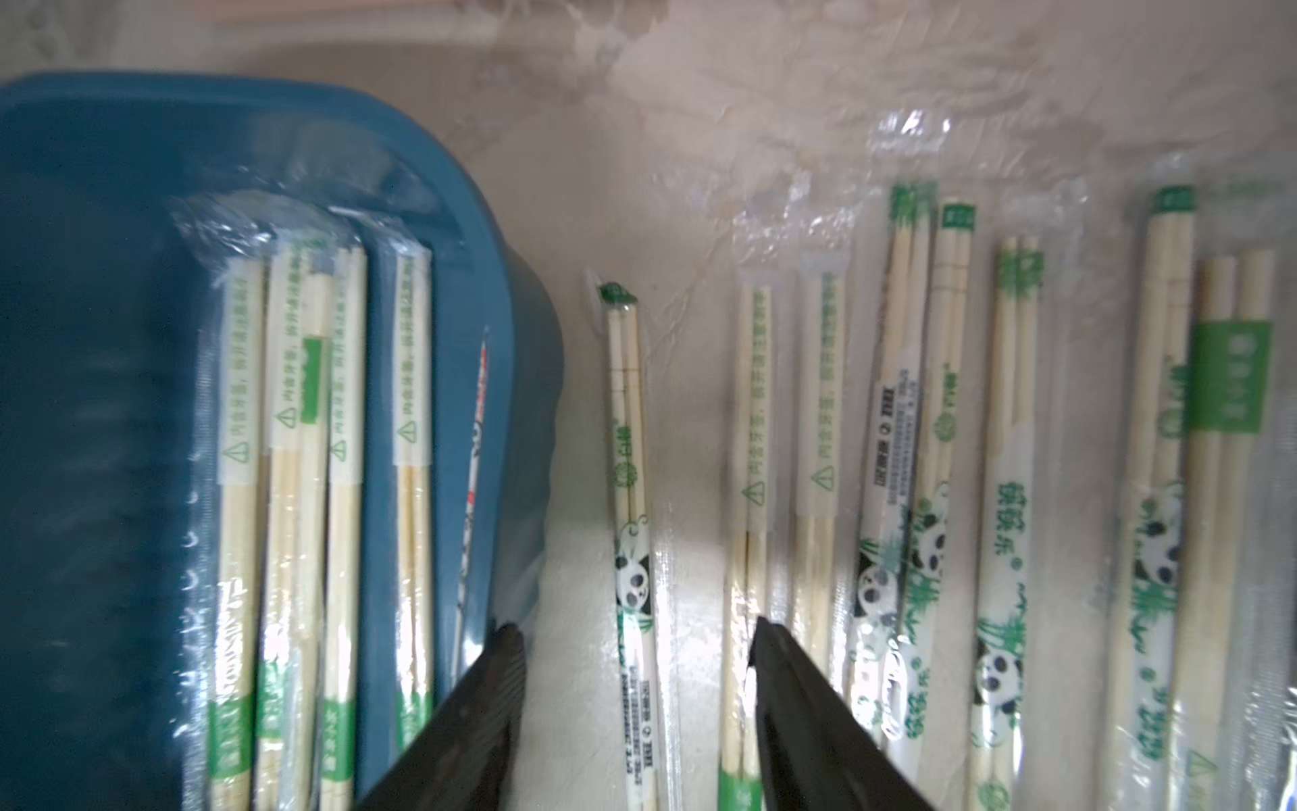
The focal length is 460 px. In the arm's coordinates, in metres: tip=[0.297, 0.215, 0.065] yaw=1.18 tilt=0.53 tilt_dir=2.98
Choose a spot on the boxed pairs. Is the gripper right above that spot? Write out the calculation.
Boxed pairs: at (294, 421)
Where the gripper would land: (662, 581)
Gap right in the image ≈ -0.132 m
Gap up in the image ≈ 0.046 m
Image right, in the arm's axes = (cos(yaw), sin(yaw)) = (cos(1.18), sin(1.18)) = (0.381, 0.925)
Image up, in the arm's axes = (-sin(yaw), cos(yaw)) = (-0.925, 0.381)
Move = gap right * image right + gap up * image up = -0.132 * (0.381, 0.925) + 0.046 * (-0.925, 0.381) = (-0.093, -0.105) m
Goal = tip + move = (0.297, 0.215) + (-0.093, -0.105) = (0.204, 0.110) m
Distance to move = sqrt((-0.093)^2 + (-0.105)^2) = 0.140 m
Lined up (within 0.02 m)? 0.140 >= 0.02, so no
